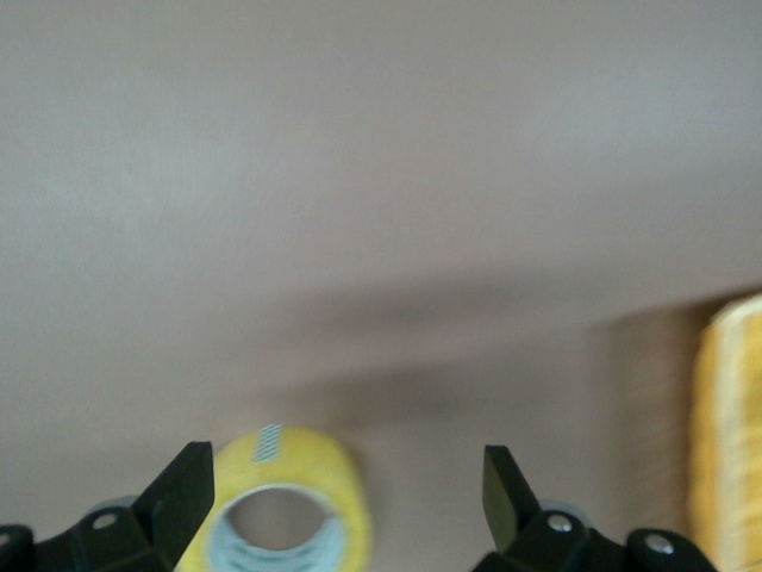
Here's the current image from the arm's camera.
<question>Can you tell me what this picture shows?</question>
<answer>Two black gripper fingers reach over a plain greyish surface, with a yellow ring-shaped roll between them and a blurry yellow-orange object at the right edge.</answer>
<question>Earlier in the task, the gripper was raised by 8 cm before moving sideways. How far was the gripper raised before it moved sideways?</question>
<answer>8 cm</answer>
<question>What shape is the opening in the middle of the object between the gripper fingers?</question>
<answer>Round</answer>
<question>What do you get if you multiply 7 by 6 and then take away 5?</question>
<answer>37</answer>
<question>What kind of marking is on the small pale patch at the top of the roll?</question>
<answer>Diagonal stripes</answer>
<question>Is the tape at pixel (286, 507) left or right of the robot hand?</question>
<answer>Left</answer>
